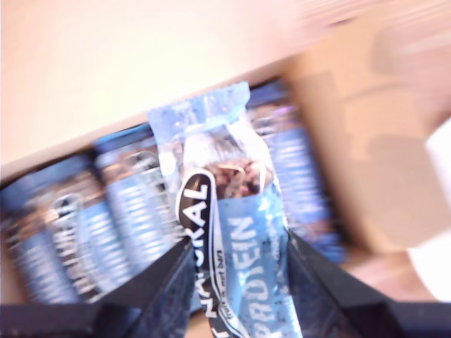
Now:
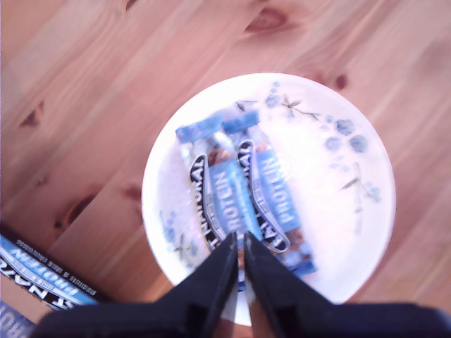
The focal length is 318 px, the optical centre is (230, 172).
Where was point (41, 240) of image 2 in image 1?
hidden
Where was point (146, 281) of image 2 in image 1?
hidden
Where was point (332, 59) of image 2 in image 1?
out of view
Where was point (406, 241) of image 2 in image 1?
out of view
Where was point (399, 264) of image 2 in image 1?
out of view
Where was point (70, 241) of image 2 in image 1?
hidden
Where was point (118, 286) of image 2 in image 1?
hidden
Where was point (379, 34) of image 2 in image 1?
out of view
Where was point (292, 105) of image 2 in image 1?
out of view
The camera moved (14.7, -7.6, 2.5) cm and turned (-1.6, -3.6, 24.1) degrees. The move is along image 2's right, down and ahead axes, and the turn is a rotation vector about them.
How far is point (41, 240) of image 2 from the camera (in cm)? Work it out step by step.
In image 1: hidden, so can't triangulate
Estimated depth ≈ 27.5 cm
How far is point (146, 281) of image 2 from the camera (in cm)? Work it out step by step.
In image 1: hidden, so can't triangulate
Estimated depth ≈ 27.4 cm
